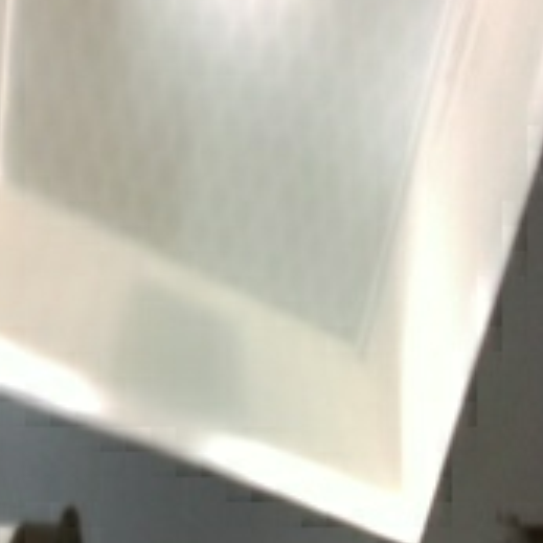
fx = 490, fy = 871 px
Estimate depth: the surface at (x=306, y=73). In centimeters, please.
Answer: 12.5 cm
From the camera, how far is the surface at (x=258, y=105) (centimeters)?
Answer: 12.6 cm
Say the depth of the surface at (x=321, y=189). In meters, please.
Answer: 0.132 m
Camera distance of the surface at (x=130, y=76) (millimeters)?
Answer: 121 mm
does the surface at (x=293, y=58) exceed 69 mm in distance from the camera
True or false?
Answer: true
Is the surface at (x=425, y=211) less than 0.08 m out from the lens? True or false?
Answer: false
